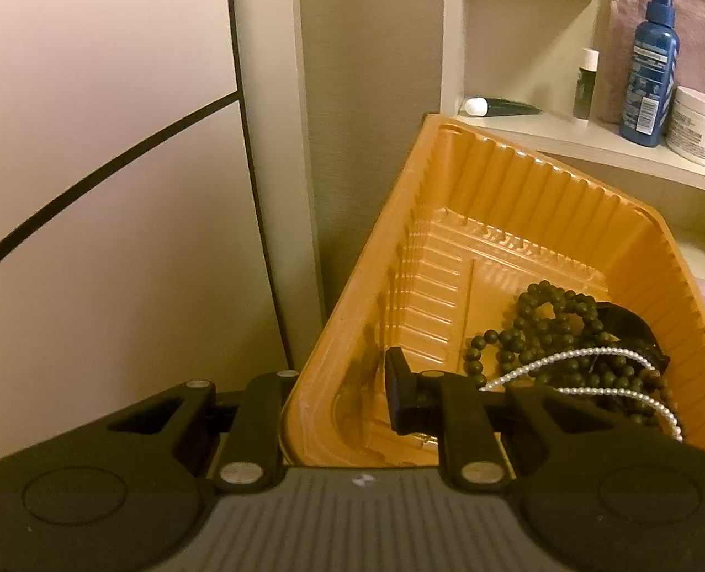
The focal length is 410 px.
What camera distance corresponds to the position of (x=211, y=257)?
1.339 feet

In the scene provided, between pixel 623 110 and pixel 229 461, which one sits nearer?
pixel 229 461

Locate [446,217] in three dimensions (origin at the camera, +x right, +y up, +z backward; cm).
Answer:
(7.1, 5.1, -30.3)

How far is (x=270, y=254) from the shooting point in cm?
52.4

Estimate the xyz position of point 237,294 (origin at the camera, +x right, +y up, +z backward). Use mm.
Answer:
(-135, -11, -468)

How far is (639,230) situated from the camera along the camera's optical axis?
26.5 centimetres

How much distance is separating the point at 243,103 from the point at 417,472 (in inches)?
16.42

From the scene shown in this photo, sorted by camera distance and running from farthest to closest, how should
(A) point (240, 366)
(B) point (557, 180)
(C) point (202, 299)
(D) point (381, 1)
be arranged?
(A) point (240, 366) > (C) point (202, 299) > (D) point (381, 1) > (B) point (557, 180)

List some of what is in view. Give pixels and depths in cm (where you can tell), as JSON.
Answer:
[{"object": "orange tray", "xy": [484, 171], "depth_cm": 28.6}, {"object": "white pearl strand", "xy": [594, 391]}]

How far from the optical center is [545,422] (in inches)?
2.86

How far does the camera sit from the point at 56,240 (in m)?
0.22

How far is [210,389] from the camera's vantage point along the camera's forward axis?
9.0 centimetres

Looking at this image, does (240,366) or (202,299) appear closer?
(202,299)

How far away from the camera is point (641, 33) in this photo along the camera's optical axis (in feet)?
0.74

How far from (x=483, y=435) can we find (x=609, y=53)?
14.70 inches

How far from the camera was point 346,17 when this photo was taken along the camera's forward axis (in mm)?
348

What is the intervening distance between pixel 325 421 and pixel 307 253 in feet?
1.38

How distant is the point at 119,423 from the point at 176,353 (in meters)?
0.34
